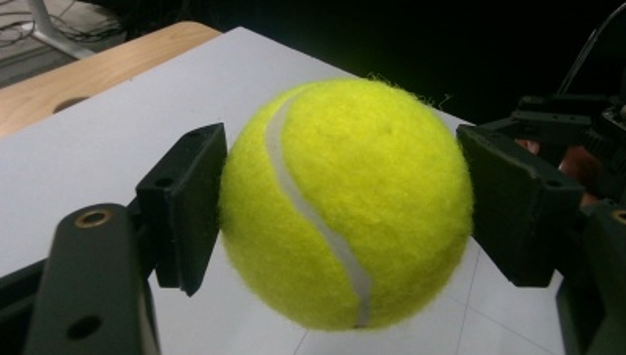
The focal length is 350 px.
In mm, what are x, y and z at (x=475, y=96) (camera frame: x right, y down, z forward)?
(480, -239, 1004)

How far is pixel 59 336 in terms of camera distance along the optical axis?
46 mm

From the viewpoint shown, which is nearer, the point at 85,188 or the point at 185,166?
the point at 185,166

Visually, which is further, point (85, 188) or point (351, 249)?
point (85, 188)

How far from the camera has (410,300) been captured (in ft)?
0.27

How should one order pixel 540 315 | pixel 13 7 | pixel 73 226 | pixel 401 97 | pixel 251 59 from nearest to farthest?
pixel 73 226 < pixel 401 97 < pixel 540 315 < pixel 251 59 < pixel 13 7

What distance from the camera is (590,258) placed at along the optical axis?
6.2 centimetres

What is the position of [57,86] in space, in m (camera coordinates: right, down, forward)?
(-0.284, -0.101, 0.385)

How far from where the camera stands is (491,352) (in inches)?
9.11

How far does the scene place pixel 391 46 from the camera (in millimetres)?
1080

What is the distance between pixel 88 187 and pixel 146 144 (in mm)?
64

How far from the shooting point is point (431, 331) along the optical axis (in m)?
0.23

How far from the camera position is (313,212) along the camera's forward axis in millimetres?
73

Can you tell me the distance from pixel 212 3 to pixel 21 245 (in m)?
1.36

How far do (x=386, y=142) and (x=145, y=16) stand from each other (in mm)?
1880

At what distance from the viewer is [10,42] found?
1548 mm

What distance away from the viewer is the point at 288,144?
7.7 cm

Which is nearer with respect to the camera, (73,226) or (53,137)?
(73,226)

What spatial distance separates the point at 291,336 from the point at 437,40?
0.98 metres

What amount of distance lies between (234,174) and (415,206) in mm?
44

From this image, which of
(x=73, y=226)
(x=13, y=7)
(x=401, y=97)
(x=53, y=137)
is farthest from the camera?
(x=13, y=7)

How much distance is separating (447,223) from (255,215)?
0.04m

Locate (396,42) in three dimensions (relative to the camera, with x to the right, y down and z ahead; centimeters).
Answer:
(25.9, -41.8, 106.2)
